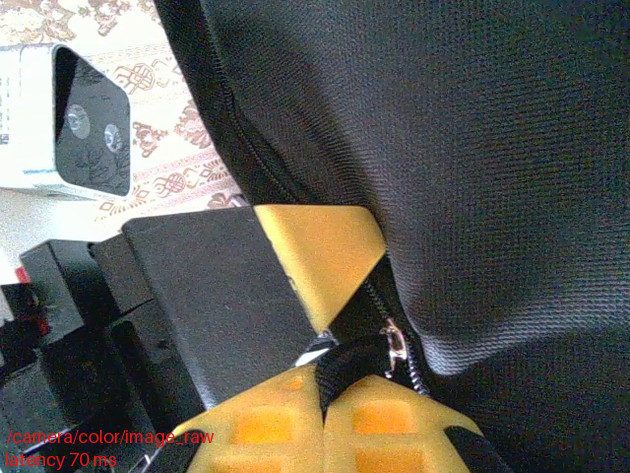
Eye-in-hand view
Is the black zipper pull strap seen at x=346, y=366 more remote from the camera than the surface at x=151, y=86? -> No.
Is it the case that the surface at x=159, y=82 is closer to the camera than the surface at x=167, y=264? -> No.
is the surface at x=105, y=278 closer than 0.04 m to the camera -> No.
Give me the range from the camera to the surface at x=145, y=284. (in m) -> The surface at x=145, y=284 sits about 0.094 m away.
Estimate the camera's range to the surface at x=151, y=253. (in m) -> About 0.092 m.
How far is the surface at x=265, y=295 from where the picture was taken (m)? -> The surface at x=265, y=295 sits about 0.094 m away.
